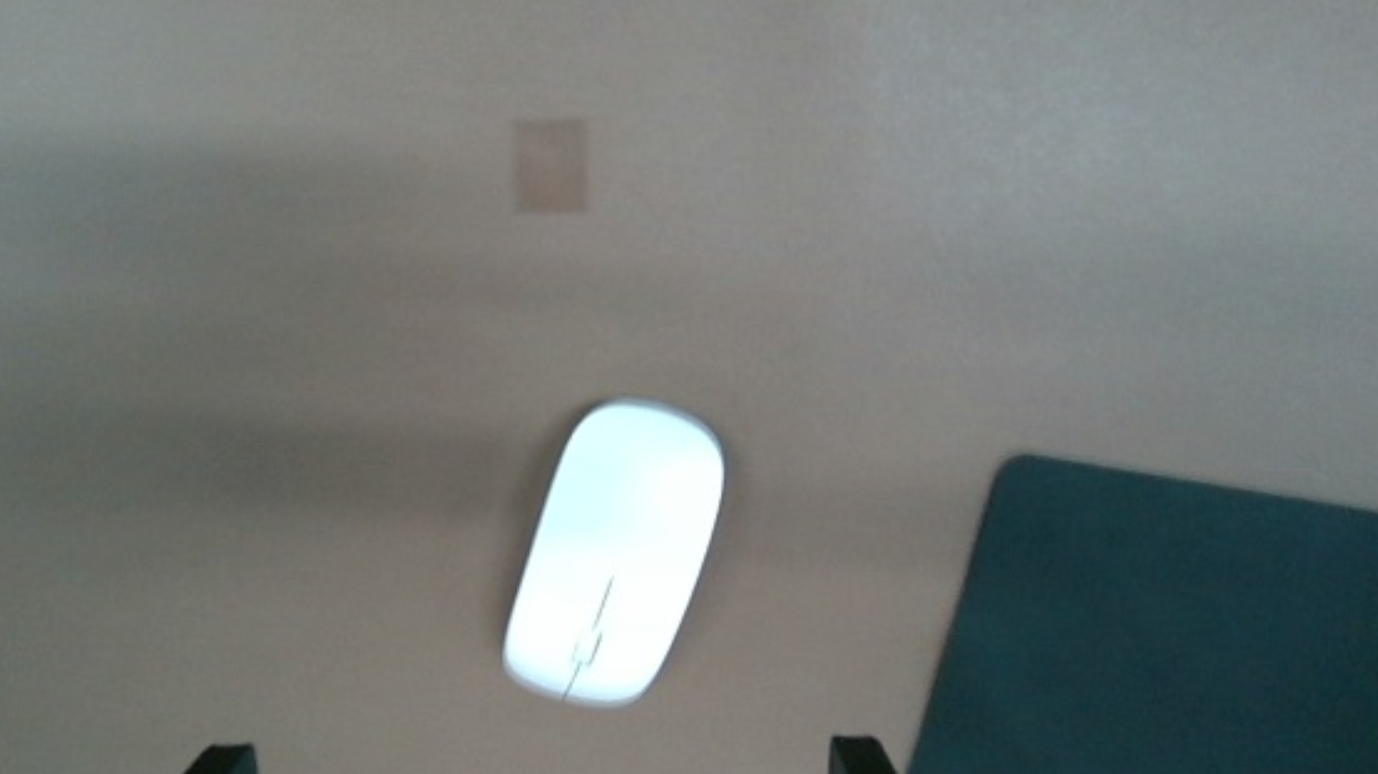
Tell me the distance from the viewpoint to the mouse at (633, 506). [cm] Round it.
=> The camera is 34 centimetres from the mouse at (633, 506).
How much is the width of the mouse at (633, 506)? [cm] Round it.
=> Maybe 6 centimetres.
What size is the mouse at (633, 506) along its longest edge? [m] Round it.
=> Around 0.12 metres long.
